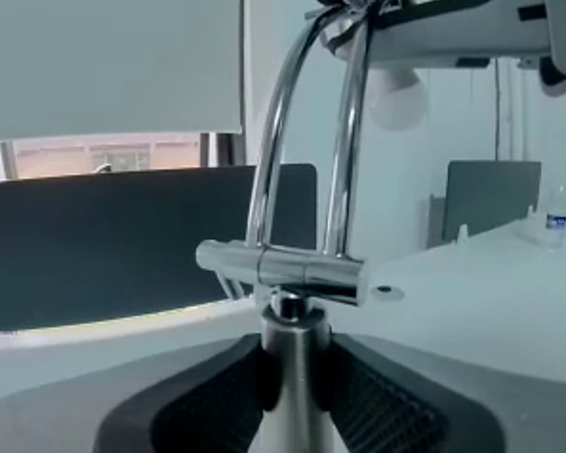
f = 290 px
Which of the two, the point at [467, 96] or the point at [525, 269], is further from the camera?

The more distant is the point at [467, 96].

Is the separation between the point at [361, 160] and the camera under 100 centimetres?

Yes.

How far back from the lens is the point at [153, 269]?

It's 45.9 centimetres away.

